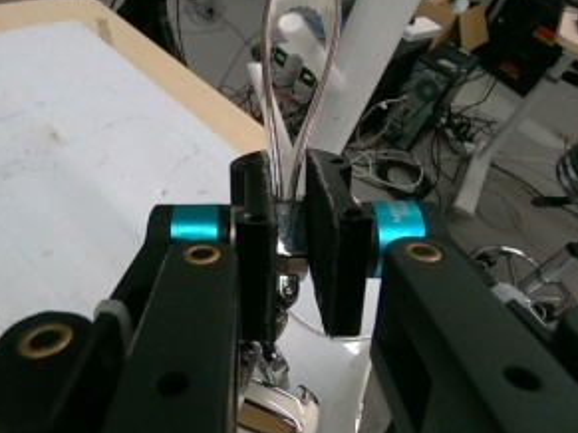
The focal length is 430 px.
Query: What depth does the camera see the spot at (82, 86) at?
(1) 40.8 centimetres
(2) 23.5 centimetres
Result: (1) 40.8 centimetres
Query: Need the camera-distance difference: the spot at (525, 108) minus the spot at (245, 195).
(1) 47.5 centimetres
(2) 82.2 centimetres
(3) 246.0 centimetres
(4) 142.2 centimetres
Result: (4) 142.2 centimetres
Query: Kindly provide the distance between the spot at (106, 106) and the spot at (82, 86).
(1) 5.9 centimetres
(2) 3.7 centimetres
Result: (2) 3.7 centimetres
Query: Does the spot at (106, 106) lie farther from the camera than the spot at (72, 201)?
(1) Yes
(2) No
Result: (1) Yes
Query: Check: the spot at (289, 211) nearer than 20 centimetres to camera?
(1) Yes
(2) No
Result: (1) Yes
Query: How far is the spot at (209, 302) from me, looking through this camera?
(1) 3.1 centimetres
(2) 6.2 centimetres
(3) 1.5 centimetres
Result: (2) 6.2 centimetres
